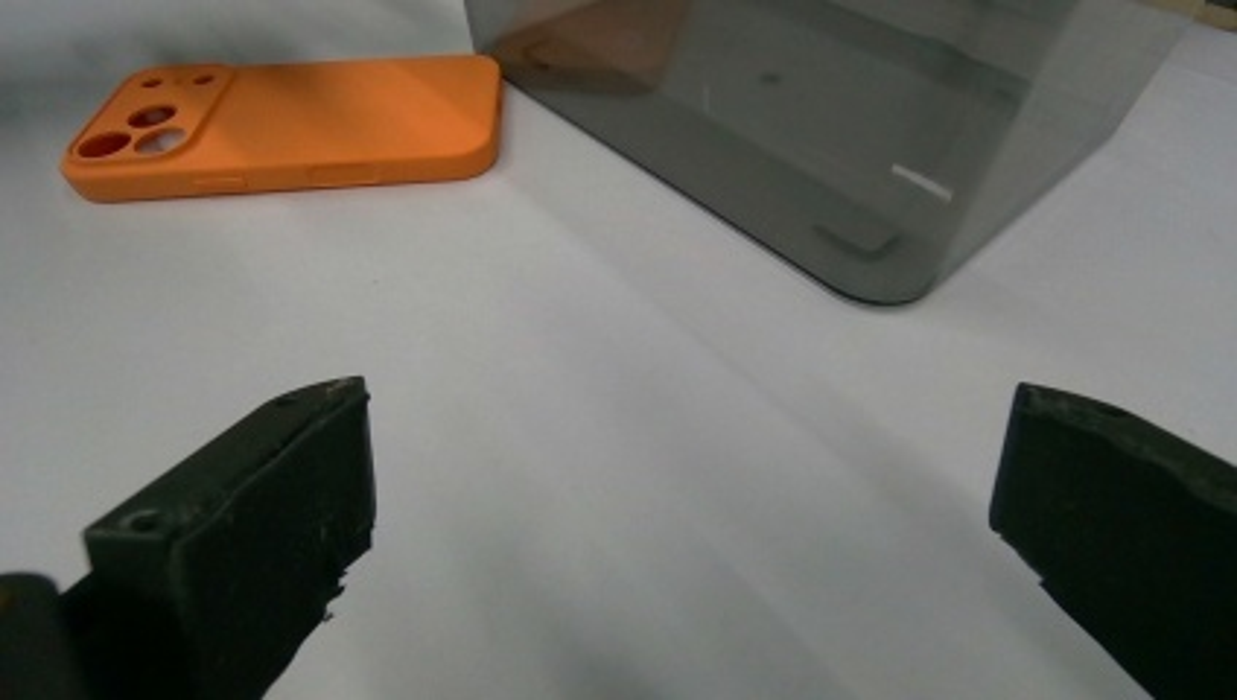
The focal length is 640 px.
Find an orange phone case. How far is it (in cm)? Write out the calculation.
Location: (202, 129)
Endpoints: (78, 137), (497, 112)
Apparent size = sqrt((497 - 78)**2 + (137 - 112)**2) = 420 px
Real size ~ 15.0 cm
Distance = focal length * real size / apparent size = 640 * 15.0 / 420 = 22.9 cm
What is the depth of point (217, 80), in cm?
25.2
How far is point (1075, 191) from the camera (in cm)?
21.9
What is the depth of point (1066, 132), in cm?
18.9
